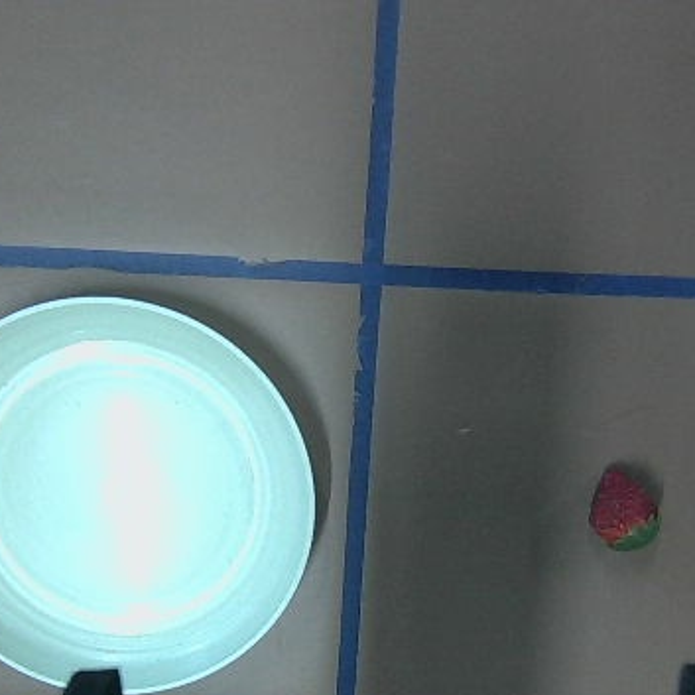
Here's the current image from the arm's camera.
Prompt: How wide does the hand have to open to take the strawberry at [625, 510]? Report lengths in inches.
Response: Something like 1.4 in.

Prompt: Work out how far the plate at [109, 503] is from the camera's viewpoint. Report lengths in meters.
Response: The camera is 0.460 m from the plate at [109, 503].

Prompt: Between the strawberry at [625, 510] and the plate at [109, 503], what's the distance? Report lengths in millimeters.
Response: Looks like 252 mm.

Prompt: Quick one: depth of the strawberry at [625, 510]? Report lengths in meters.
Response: About 0.439 m.

